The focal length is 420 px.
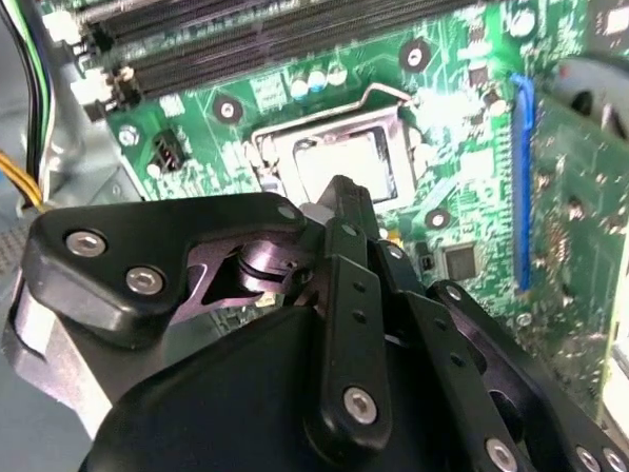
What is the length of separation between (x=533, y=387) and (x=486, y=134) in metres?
0.110

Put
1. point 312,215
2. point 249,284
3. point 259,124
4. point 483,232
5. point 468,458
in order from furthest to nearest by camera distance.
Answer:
point 483,232, point 259,124, point 312,215, point 249,284, point 468,458

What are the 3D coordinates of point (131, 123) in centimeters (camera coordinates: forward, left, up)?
(16.7, 7.4, 4.6)

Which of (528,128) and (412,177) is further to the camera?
(412,177)

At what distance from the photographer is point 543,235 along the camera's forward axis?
169 millimetres

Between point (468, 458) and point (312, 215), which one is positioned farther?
point (312, 215)

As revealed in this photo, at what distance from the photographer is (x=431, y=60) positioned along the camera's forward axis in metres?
0.153

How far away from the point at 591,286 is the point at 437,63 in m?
0.095

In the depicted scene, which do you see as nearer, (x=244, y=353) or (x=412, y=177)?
(x=244, y=353)

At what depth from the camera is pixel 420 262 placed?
0.209 m

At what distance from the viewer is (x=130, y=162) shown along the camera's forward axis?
17.8 centimetres

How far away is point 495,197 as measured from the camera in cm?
18.7

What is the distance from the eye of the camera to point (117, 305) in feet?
0.210

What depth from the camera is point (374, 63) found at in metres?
0.154

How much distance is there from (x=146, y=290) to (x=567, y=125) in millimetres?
130

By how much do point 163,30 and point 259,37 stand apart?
0.111 ft

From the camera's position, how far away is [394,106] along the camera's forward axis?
0.527ft

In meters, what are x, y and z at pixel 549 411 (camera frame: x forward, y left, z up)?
(0.088, -0.050, -0.037)

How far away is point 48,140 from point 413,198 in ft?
0.502

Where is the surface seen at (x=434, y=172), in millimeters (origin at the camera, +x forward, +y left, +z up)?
(180, -52, 28)

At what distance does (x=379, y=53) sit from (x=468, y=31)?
3.2 cm

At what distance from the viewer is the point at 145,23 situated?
13.9 centimetres

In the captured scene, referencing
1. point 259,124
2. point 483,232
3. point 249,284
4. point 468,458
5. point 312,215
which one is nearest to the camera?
point 468,458
